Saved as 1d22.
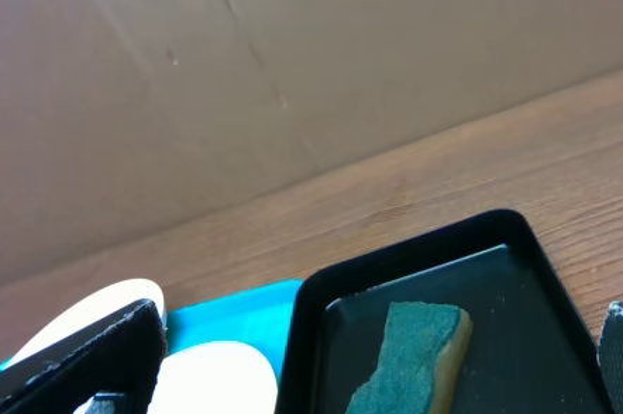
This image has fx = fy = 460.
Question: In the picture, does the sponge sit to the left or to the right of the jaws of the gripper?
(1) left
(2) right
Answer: (2)

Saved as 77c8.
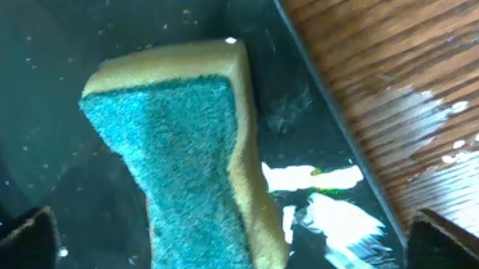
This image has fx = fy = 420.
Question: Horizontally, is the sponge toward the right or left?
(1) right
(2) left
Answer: (2)

